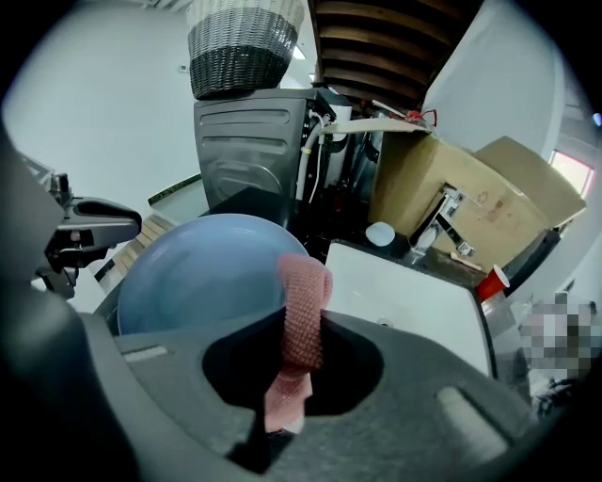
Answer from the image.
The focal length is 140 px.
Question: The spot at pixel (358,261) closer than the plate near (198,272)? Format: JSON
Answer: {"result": false}

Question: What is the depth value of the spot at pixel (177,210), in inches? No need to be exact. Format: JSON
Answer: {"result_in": 51}

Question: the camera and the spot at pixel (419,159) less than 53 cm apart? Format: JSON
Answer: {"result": true}

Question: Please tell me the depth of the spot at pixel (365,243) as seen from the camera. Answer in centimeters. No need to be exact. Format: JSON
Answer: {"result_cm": 29}

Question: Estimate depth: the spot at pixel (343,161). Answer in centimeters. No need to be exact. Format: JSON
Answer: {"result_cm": 123}

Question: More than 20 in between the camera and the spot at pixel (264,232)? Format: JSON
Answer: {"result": false}

